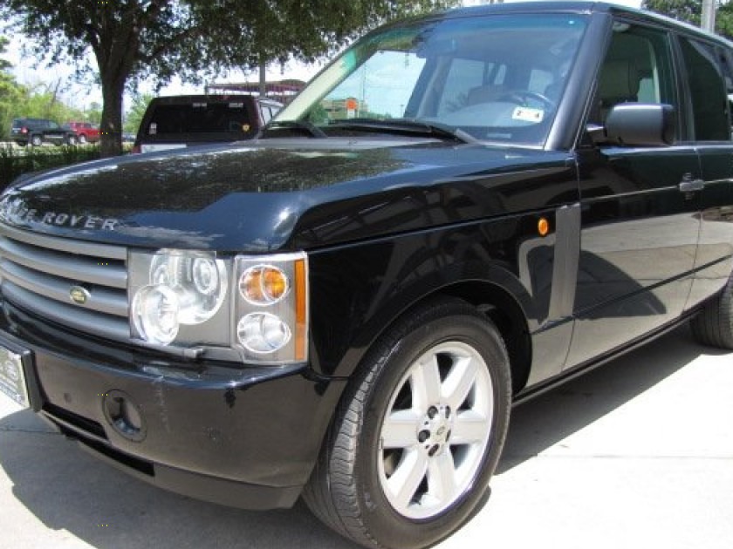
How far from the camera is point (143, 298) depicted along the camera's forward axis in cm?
213

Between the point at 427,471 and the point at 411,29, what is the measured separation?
2314 mm

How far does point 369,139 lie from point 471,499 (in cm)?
152

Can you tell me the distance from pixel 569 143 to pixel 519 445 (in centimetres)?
143

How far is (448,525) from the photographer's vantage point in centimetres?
260

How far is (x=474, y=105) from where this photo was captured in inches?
127

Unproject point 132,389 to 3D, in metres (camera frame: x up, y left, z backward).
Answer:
(-0.33, 0.66, -2.06)

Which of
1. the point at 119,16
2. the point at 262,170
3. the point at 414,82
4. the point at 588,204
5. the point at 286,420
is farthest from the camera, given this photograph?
the point at 119,16

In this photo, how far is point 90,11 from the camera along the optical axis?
40.7ft

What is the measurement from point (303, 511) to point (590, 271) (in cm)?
152

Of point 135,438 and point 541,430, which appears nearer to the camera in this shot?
point 135,438

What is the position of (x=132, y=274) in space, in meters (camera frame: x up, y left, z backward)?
(0.00, 0.68, -2.14)

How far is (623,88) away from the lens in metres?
3.43

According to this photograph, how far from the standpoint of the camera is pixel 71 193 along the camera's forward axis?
2.54 m

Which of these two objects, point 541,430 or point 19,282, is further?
point 541,430

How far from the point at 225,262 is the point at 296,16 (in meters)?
10.2

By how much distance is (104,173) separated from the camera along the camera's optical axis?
2728 millimetres

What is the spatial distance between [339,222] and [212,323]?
0.46 meters

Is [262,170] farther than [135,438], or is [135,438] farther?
[262,170]

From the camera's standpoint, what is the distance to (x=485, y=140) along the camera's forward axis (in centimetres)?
303

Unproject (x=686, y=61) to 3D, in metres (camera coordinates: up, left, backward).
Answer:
(1.15, -1.73, -3.99)

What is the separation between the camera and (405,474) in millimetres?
2436

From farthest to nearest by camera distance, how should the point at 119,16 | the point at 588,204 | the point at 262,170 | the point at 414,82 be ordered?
the point at 119,16 > the point at 414,82 > the point at 588,204 > the point at 262,170
